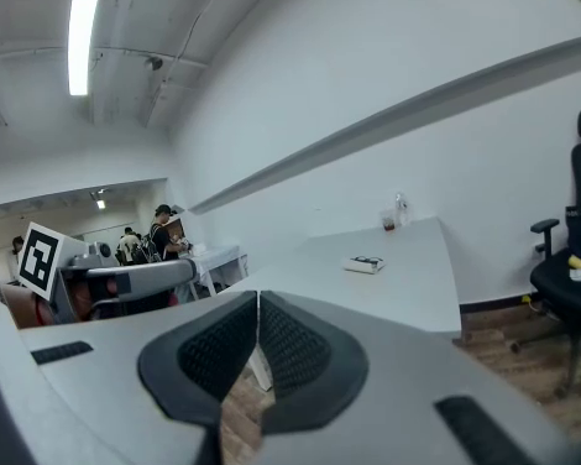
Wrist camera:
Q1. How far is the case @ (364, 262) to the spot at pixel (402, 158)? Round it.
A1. 79 centimeters

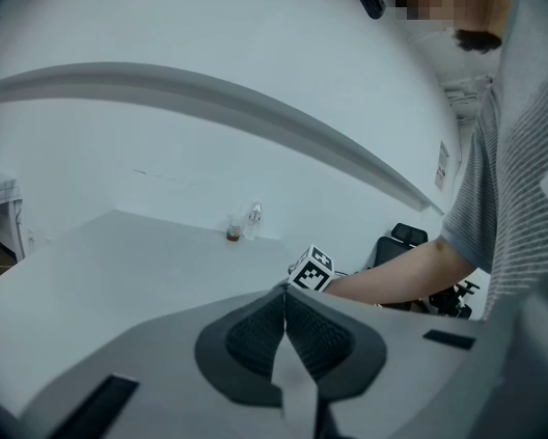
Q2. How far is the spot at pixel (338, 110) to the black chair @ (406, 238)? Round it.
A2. 128 centimeters

